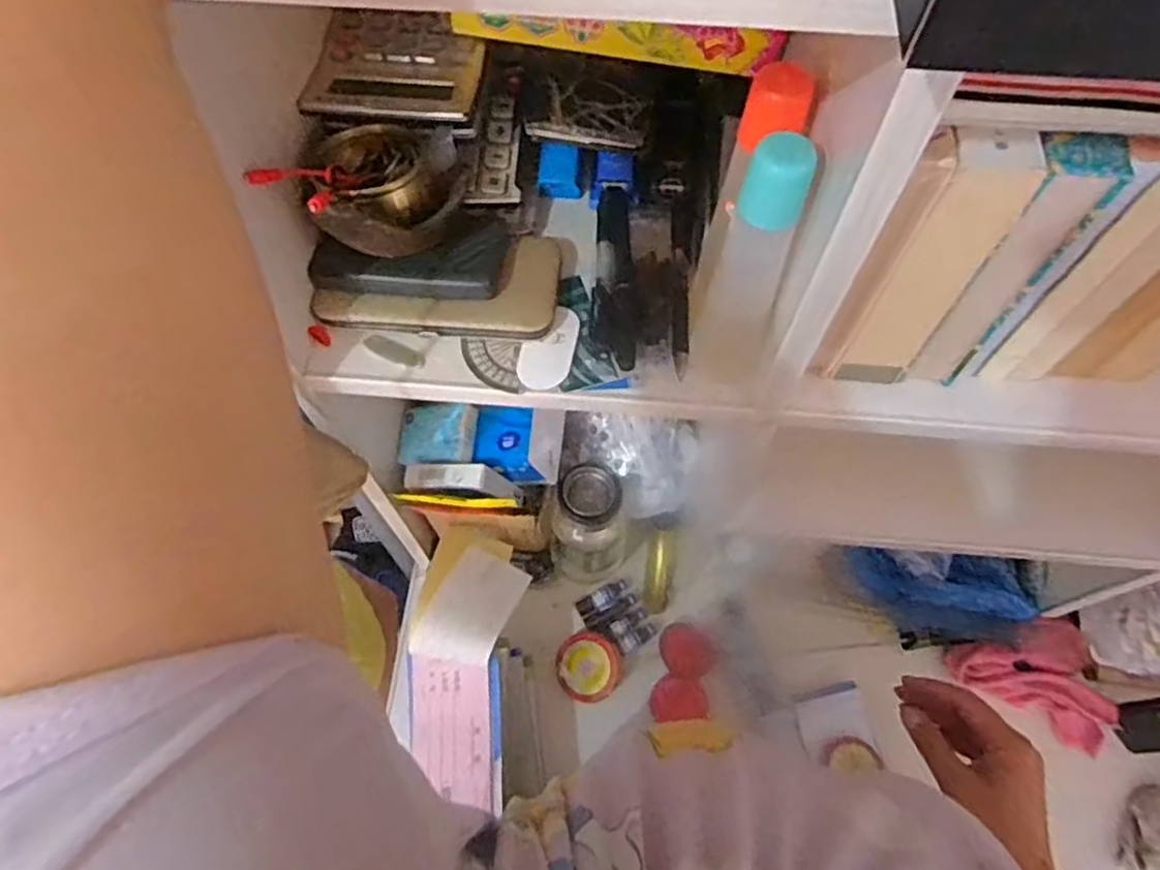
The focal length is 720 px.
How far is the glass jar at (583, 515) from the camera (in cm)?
80.4
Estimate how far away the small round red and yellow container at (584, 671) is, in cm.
81.1
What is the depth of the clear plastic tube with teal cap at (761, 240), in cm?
39.0
